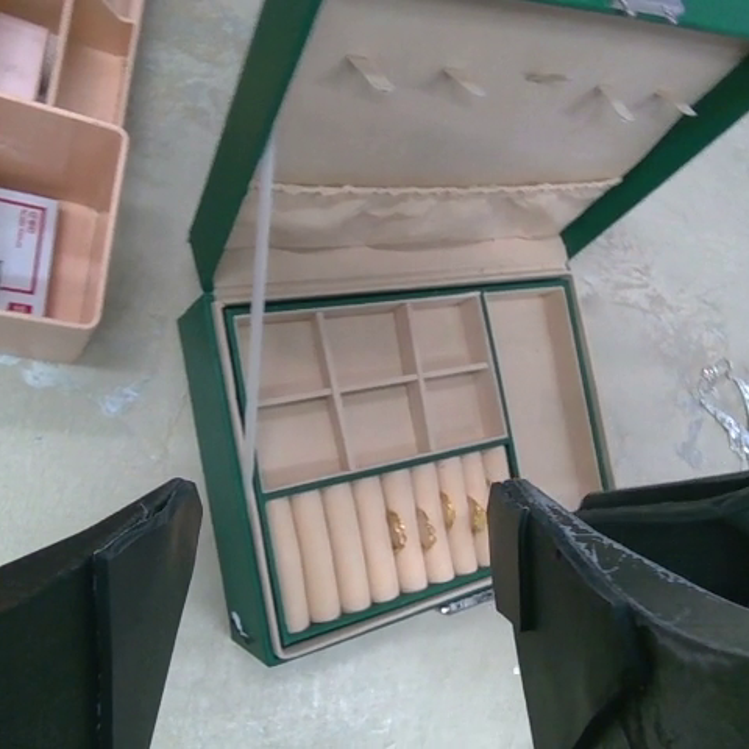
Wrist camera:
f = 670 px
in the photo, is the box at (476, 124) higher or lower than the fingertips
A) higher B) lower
A) higher

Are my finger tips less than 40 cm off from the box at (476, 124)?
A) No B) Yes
B) Yes

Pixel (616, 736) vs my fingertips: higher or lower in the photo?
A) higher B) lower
B) lower

